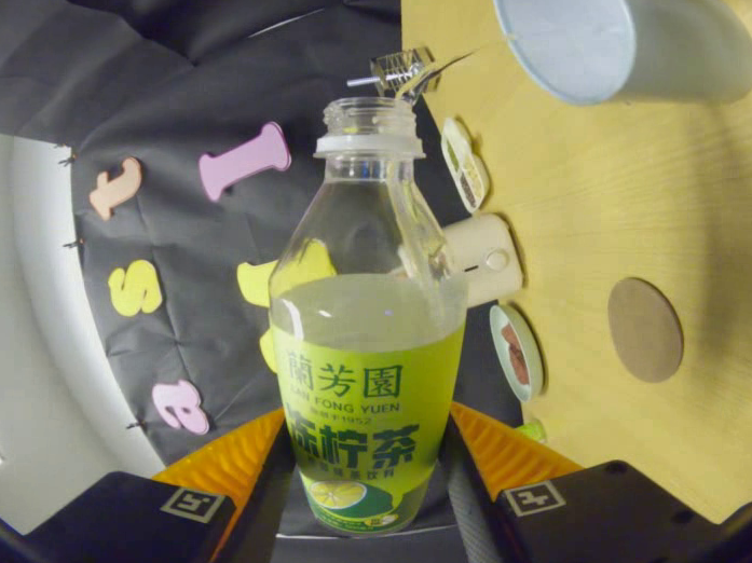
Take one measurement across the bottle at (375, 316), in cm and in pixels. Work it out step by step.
True size ≈ 5.4 cm
Edges: (270, 316), (464, 316)
Size in pixels = 464 − 270 = 194 px
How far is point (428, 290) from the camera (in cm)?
9.0
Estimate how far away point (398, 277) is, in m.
0.088
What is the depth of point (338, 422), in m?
0.090
